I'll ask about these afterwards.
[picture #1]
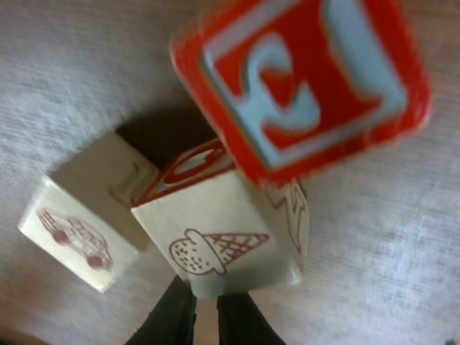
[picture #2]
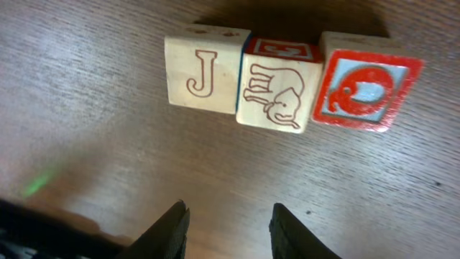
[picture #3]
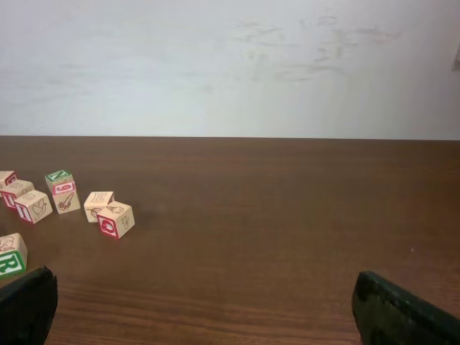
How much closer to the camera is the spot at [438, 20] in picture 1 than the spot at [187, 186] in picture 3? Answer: 40.8 cm
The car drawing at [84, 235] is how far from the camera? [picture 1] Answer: 7.8 cm
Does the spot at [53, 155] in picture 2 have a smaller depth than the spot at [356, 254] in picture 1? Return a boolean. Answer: false
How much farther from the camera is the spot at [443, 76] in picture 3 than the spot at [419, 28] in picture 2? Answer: 47.8 cm
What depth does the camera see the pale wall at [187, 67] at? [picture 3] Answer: 57.6 cm
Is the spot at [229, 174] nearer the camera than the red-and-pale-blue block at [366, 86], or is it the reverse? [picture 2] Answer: the red-and-pale-blue block at [366, 86]
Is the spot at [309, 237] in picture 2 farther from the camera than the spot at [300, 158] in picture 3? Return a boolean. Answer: false
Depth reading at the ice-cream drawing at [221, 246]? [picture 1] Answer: 6.8 cm
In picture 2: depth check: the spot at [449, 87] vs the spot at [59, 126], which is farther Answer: the spot at [59, 126]
